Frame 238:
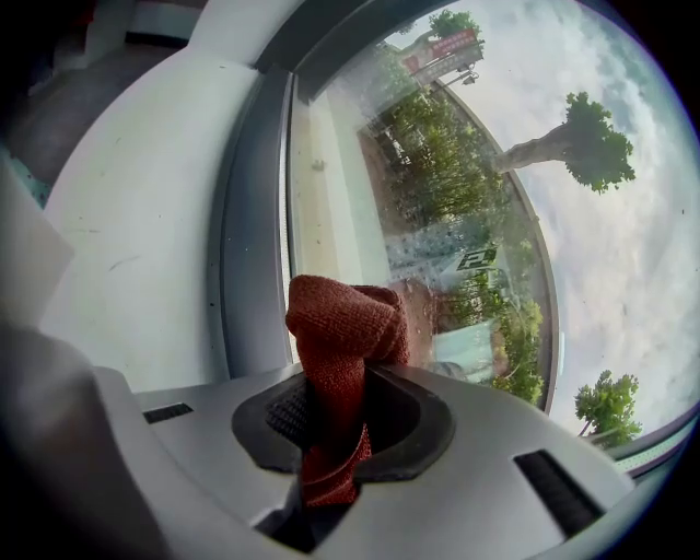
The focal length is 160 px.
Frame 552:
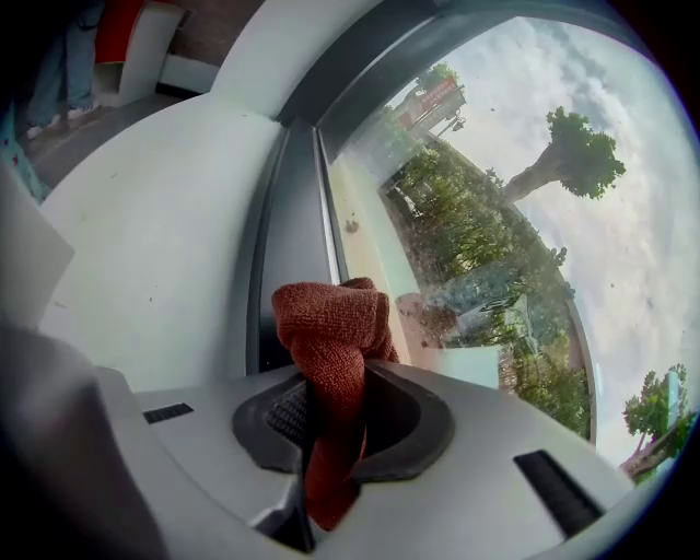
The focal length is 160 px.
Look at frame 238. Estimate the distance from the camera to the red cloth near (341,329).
3.2 inches.
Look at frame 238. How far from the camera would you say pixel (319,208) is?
16.0 inches.
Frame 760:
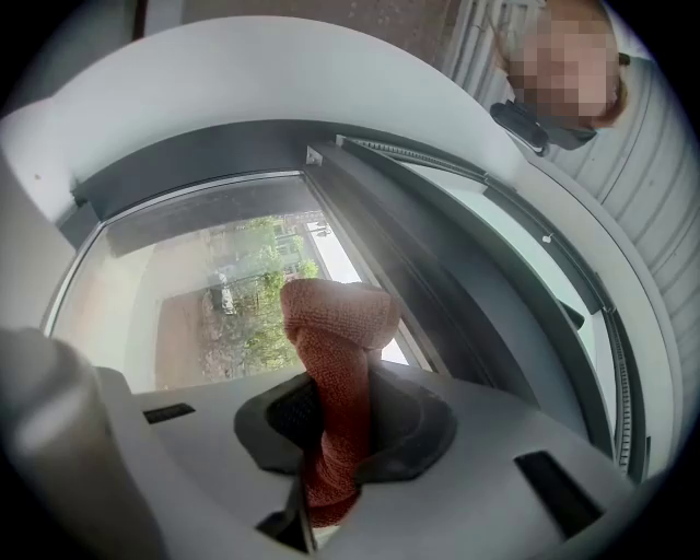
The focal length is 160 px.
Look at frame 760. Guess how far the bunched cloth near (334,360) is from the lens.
3.1 inches.
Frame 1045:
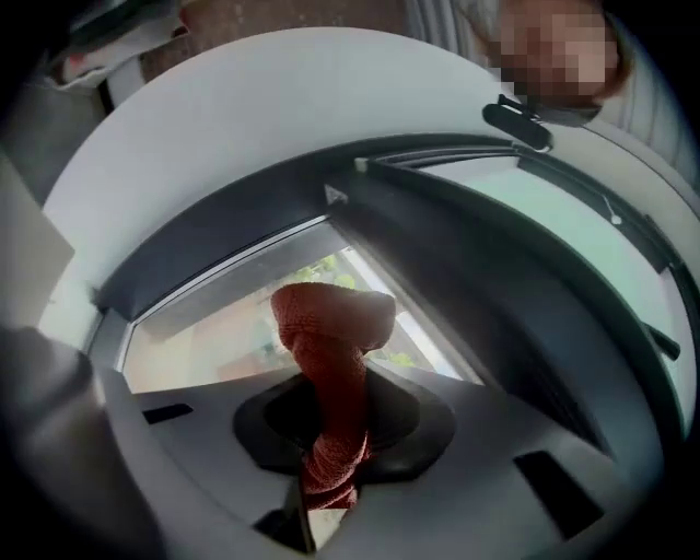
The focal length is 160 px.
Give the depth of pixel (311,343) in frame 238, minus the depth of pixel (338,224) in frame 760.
-6.4 inches.
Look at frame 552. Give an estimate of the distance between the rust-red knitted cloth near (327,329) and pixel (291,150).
12.8 inches.
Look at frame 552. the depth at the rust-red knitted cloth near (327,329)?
3.3 inches.
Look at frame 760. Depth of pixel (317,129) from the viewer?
11.7 inches.
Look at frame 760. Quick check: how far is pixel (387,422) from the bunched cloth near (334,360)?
1.8 inches.
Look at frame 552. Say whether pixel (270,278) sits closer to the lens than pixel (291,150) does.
Yes.
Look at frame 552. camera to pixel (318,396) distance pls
2.9 inches.
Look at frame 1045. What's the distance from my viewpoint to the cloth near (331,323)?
3.3 inches.
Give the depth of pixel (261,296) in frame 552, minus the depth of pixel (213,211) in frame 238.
-3.2 inches.
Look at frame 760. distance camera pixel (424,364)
5.5 inches.
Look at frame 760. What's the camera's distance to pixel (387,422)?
2.7 inches.
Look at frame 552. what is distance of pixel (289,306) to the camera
3.5 inches.
